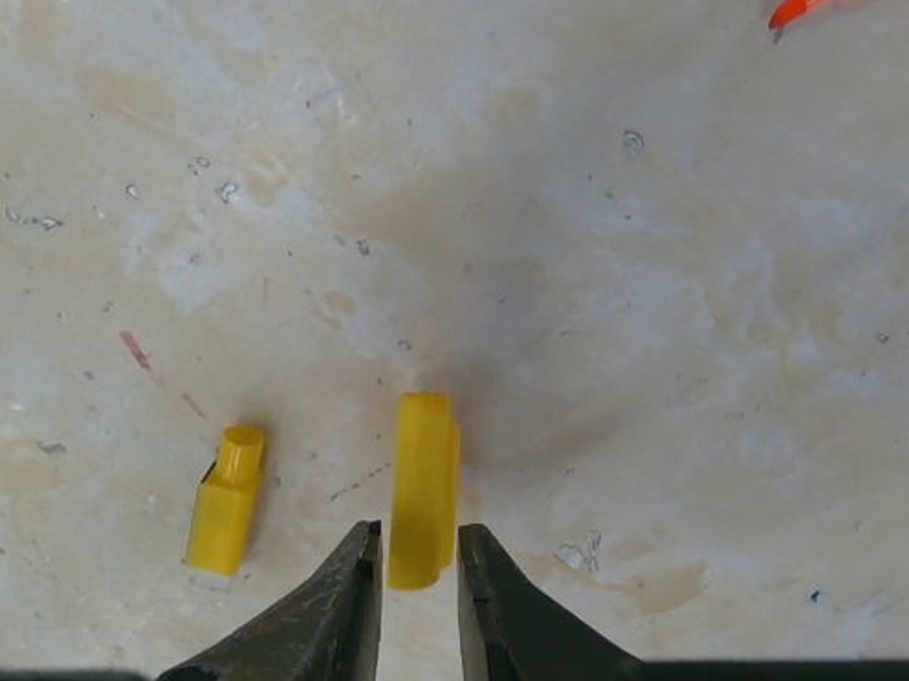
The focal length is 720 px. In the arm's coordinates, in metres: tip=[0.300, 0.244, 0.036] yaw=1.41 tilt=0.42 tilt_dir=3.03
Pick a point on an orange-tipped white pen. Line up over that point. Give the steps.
Orange-tipped white pen: pixel (796, 11)
Where the gripper would land: (422, 515)
Error right in the picture ~ 0.061 m
Error up in the picture ~ 0.095 m
Picture right, in the arm's axes = (cos(yaw), sin(yaw)) = (cos(1.41), sin(1.41)) = (0.160, 0.987)
Picture up, in the arm's axes = (-sin(yaw), cos(yaw)) = (-0.987, 0.160)
Move = error right * picture right + error up * picture up = 0.061 * (0.160, 0.987) + 0.095 * (-0.987, 0.160) = (-0.084, 0.075) m
New position = tip + move = (0.300, 0.244) + (-0.084, 0.075) = (0.216, 0.319) m
Length of the move = sqrt((-0.084)**2 + 0.075**2) = 0.113 m
Lined up already (within 0.02 m)? 0.113 >= 0.02, so no
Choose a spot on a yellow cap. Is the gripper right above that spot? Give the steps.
Yellow cap: pixel (226, 497)
Where the gripper would land: (422, 515)
Error right in the picture ~ -0.043 m
Error up in the picture ~ -0.001 m
Picture right, in the arm's axes = (cos(yaw), sin(yaw)) = (cos(1.41), sin(1.41)) = (0.160, 0.987)
Picture up, in the arm's axes = (-sin(yaw), cos(yaw)) = (-0.987, 0.160)
Move = error right * picture right + error up * picture up = -0.043 * (0.160, 0.987) + (-0.001) * (-0.987, 0.160) = (-0.006, -0.043) m
New position = tip + move = (0.300, 0.244) + (-0.006, -0.043) = (0.294, 0.201) m
Length of the move = sqrt((-0.006)**2 + (-0.043)**2) = 0.043 m
Lined up (within 0.02 m)? 0.043 >= 0.02, so no
